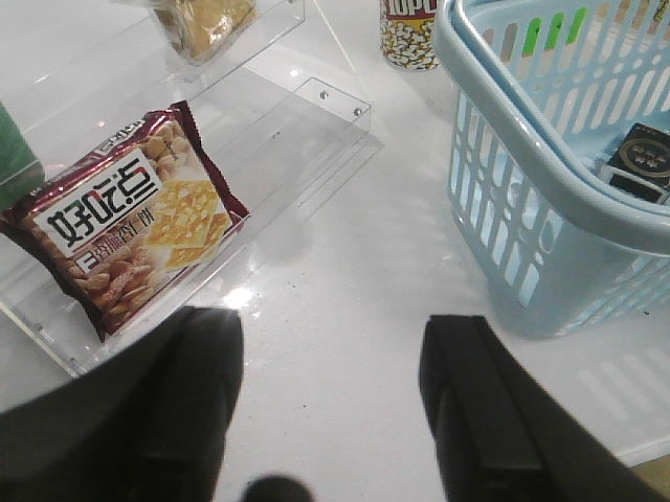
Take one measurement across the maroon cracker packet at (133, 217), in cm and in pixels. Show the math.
Actual size ≈ 13.7 cm
Edges: (54, 275), (212, 162)
Size in the image = √((212 - 54)² + (275 - 162)²) = 194 px
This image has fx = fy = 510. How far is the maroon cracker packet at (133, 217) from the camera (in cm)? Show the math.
Distance from the camera = focal length · actual size / size in the image = 510 · 13.7 / 194 = 36.0 cm
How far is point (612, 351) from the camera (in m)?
0.383
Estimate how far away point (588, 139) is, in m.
0.488
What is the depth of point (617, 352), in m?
0.383
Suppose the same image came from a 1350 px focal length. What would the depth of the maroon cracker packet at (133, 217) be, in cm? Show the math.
Distance from the camera = focal length · actual size / size in the image = 1350 · 13.7 / 194 = 95.3 cm
